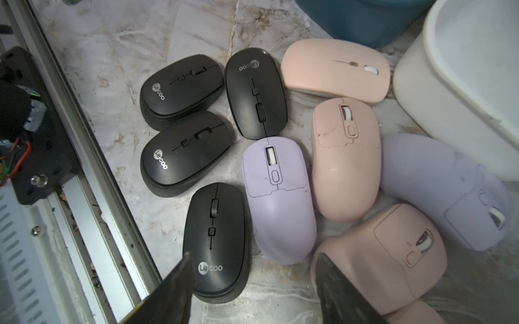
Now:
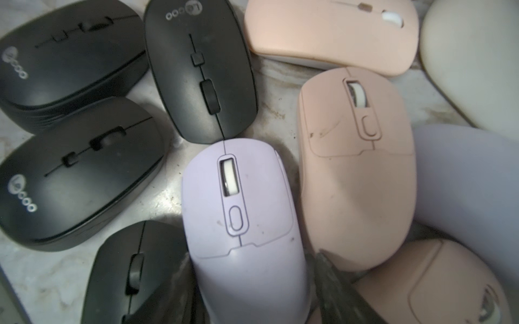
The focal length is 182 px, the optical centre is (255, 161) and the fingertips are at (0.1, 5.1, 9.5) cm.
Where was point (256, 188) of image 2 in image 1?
[286, 162]
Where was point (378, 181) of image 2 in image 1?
[355, 160]
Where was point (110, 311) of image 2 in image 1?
[201, 225]
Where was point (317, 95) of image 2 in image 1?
[323, 113]
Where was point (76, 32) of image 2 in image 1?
[189, 75]
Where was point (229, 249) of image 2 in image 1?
[271, 191]
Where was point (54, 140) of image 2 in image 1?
[176, 132]
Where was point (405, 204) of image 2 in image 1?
[372, 175]
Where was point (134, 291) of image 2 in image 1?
[213, 217]
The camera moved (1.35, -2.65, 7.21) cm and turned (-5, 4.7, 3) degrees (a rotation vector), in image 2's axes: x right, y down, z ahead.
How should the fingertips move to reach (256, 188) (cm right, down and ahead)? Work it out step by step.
Match in image 1: (286, 162)
Lens distortion: small
Without the rotation = (286, 162) rotated by (5, -4.7, -3) degrees = (270, 145)
Disparity in y = 145 - 188 = -43 px
Pixels from centre = 145 - 161 = -16 px
Depth = (focal length * move down - pixels from centre * move ahead) / disparity = (182 * (-2.65) - (-16) * 7.21) / (-43) = (-482.3 - (-115.36)) / (-43) = -366.94 / (-43) = 8.5 cm
Right of the camera = (x - centre x) * depth / focal length = (256 - 255) * 8.5 / 182 = 0.0 cm
Down from the camera = (y - centre y) * depth / focal length = (188 - 161) * 8.5 / 182 = 1.3 cm
Offset = (right, down, depth) - fingertips = (0.0, 1.3, 8.5) - (0.1, 5.1, 9.5) = (-0.1, -3.8, -1.0) cm
Between the fingers? no
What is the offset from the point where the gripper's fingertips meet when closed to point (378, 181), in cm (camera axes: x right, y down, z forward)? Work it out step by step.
Match in image 1: (355, 160)
Lens distortion: small
Without the rotation = (355, 160) rotated by (5, -4.7, -3) degrees = (336, 140)
Disparity in x = 336 - 378 = -42 px
Pixels from centre = 336 - 255 = 81 px
Depth = (focal length * move right - pixels from centre * move ahead) / disparity = (182 * 1.35 - 81 * 7.21) / (-42) = (245.7 - 584.01) / (-42) = -338.31 / (-42) = 8.1 cm
Right of the camera = (x - centre x) * depth / focal length = (378 - 255) * 8.1 / 182 = 5.5 cm
Down from the camera = (y - centre y) * depth / focal length = (181 - 161) * 8.1 / 182 = 0.9 cm
Offset = (right, down, depth) - fingertips = (5.5, 0.9, 8.1) - (0.1, 5.1, 9.5) = (5.4, -4.2, -1.4) cm
Between the fingers? no
